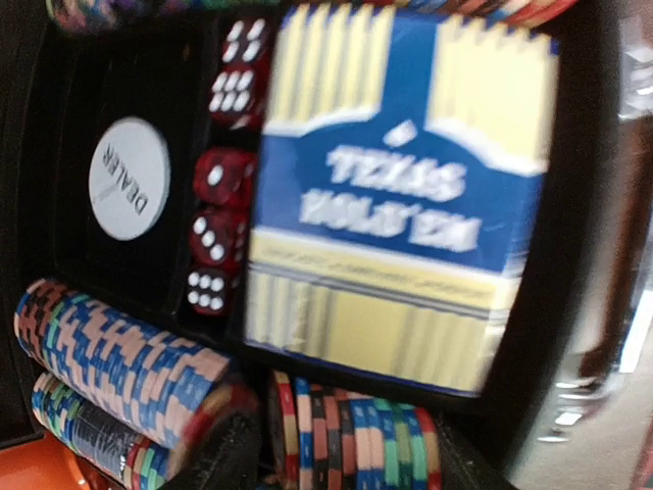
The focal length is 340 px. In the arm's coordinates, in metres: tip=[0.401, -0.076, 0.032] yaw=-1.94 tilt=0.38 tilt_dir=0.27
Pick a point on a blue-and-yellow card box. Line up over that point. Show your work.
Blue-and-yellow card box: pixel (398, 204)
Spot straight below the gripper: (339, 431)
Gap right in the picture ≈ 0.016 m
Gap up in the picture ≈ 0.065 m
Picture right, in the arm's axes = (cos(yaw), sin(yaw)) = (cos(-1.94), sin(-1.94)) = (-0.361, -0.933)
Picture up, in the arm's axes = (-sin(yaw), cos(yaw)) = (0.933, -0.361)
Move = gap right × picture right + gap up × picture up = 0.016 × (-0.361, -0.933) + 0.065 × (0.933, -0.361) = (0.055, -0.038) m
Goal = tip + move = (0.401, -0.076) + (0.055, -0.038) = (0.456, -0.114) m
Distance to move = √(0.055² + (-0.038)²) = 0.067 m
Lined up to begin with (within 0.02 m)? 0.067 ≥ 0.02, so no
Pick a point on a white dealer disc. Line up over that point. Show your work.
White dealer disc: pixel (128, 179)
Spot straight below the gripper: (339, 431)
Gap right in the picture ≈ -0.085 m
Gap up in the picture ≈ 0.080 m
Picture right, in the arm's axes = (cos(yaw), sin(yaw)) = (cos(-1.94), sin(-1.94)) = (-0.361, -0.933)
Picture up, in the arm's axes = (-sin(yaw), cos(yaw)) = (0.933, -0.361)
Move = gap right × picture right + gap up × picture up = -0.085 × (-0.361, -0.933) + 0.080 × (0.933, -0.361) = (0.105, 0.050) m
Goal = tip + move = (0.401, -0.076) + (0.105, 0.050) = (0.506, -0.026) m
Distance to move = √(0.105² + 0.050²) = 0.116 m
Lined up to begin with (within 0.02 m)? 0.116 ≥ 0.02, so no
